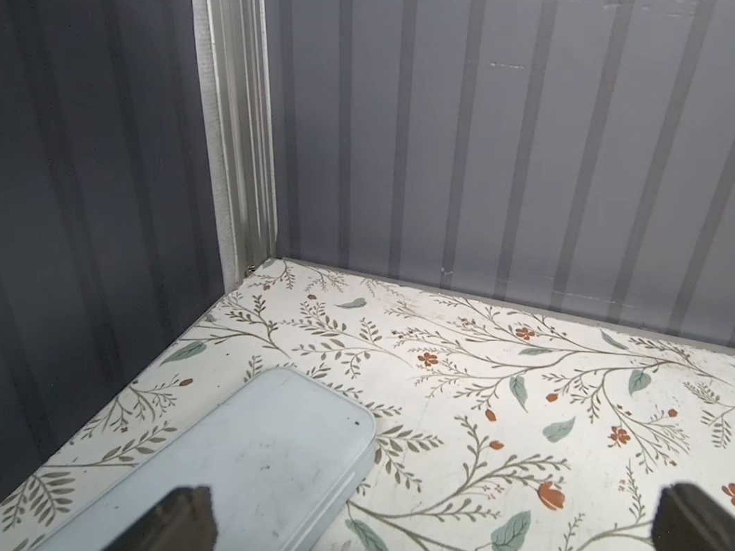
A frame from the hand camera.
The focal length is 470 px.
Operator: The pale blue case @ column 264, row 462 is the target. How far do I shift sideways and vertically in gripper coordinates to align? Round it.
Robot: 0.08 m to the left; 0.11 m down
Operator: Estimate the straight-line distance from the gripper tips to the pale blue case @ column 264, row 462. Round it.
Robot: 0.18 m
